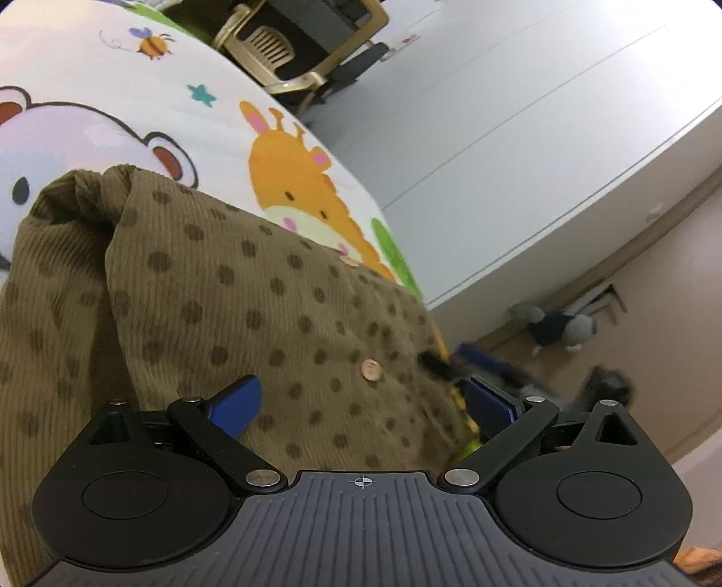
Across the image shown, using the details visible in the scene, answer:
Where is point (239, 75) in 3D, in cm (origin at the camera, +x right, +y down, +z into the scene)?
(-19.0, -34.5, 41.5)

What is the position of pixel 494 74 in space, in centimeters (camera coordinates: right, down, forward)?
(47.1, -80.1, 94.5)

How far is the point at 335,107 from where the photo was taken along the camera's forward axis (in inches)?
56.27

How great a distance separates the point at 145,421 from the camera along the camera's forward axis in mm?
77

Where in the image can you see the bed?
(81, 86)

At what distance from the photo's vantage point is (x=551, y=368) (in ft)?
3.741

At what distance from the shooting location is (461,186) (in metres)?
0.948

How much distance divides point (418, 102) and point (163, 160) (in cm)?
116.4

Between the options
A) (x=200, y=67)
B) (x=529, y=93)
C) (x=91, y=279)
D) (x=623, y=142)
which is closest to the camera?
(x=91, y=279)

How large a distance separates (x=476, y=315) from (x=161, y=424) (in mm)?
1104

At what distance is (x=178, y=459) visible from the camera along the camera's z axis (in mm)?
61

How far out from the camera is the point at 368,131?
4.106 feet

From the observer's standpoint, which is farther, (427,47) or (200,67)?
(427,47)

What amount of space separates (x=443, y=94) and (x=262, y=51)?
2.217 ft

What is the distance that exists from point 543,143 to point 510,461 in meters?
1.012

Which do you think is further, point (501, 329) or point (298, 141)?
point (501, 329)

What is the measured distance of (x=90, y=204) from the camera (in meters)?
0.116

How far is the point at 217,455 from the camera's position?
0.219 ft
